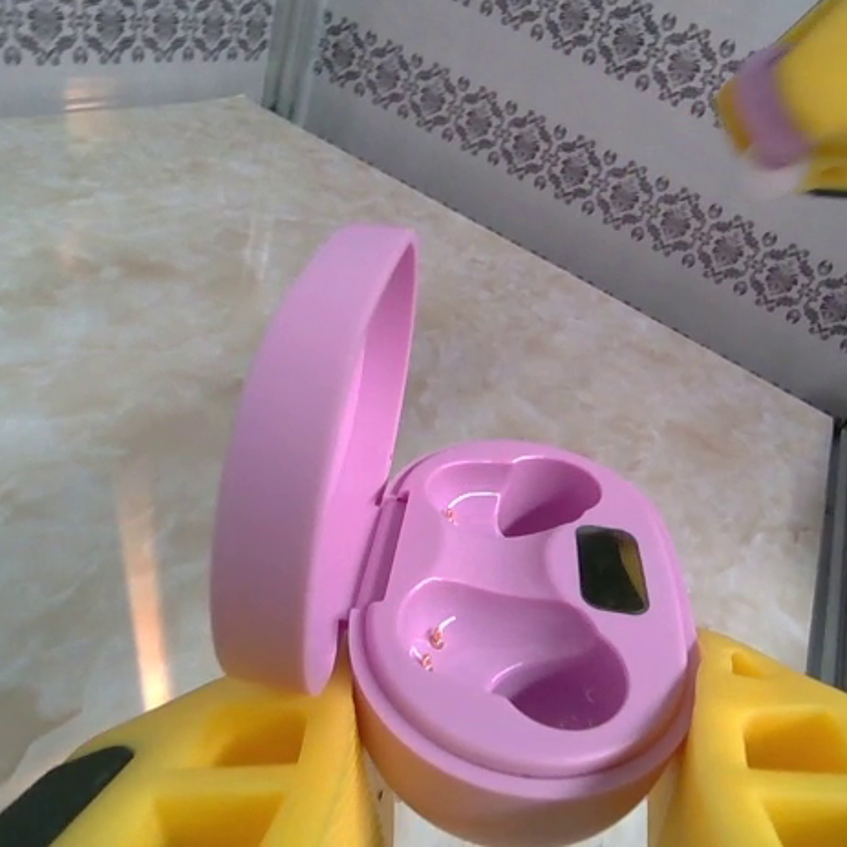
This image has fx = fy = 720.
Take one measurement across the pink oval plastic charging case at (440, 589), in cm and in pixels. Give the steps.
True size ≈ 5.4 cm
Edges: (249, 374), (632, 805)
Size in the image = √((632 − 249)² + (805 − 374)²) = 577 px
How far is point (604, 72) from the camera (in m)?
0.699
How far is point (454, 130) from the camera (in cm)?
78.8
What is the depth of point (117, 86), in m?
0.660
